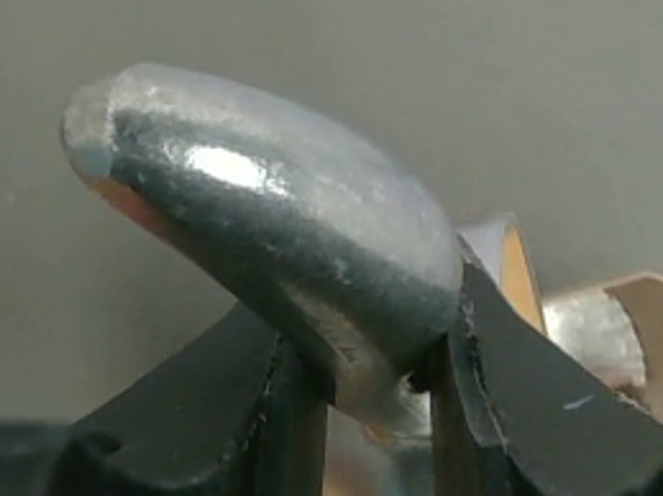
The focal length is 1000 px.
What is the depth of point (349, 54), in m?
0.37
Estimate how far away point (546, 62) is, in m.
0.44
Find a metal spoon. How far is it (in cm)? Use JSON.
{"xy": [259, 193], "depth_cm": 8.6}
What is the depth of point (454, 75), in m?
0.40
